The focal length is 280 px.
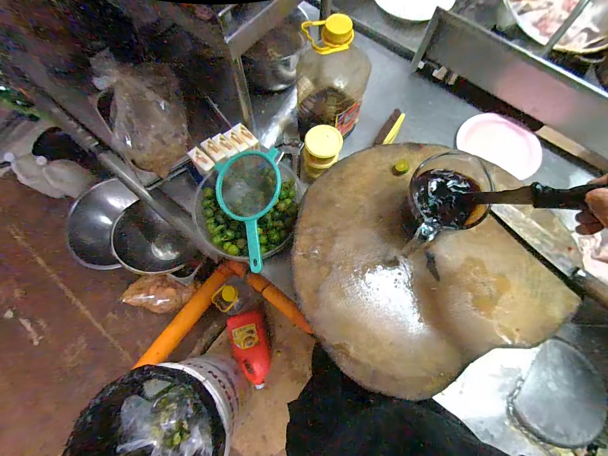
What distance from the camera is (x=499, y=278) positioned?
45.1 centimetres

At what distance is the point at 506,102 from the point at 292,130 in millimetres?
603

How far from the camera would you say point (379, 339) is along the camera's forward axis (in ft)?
1.422

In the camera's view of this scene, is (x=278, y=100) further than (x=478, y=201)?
Yes

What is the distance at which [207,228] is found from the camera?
1.995 feet

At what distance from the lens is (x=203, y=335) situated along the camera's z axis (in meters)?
1.153

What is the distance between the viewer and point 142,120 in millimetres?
663

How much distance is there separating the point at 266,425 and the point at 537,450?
892mm

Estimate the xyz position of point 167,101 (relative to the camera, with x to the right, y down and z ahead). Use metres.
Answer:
(-0.341, -0.316, 0.689)

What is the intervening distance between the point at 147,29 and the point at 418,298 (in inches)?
33.29

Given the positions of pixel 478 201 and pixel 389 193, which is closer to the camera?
pixel 478 201

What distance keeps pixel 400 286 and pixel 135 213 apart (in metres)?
0.960

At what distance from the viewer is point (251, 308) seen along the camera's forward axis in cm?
114.3

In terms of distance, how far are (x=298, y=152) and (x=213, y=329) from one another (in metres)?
0.865

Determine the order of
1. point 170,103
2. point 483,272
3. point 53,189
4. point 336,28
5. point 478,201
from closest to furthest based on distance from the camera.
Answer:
point 478,201, point 483,272, point 336,28, point 170,103, point 53,189

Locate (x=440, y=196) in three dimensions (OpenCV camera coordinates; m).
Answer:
(0.211, -0.049, 0.425)

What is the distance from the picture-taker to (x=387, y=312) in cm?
44.5

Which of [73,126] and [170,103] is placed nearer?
[170,103]

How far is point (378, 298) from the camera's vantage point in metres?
0.454

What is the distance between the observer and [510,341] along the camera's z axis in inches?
16.47

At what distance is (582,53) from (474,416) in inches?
37.58

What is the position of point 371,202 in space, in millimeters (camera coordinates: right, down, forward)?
(124, -47, 509)

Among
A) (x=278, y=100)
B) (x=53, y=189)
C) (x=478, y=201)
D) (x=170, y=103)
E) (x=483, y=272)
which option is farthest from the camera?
(x=53, y=189)
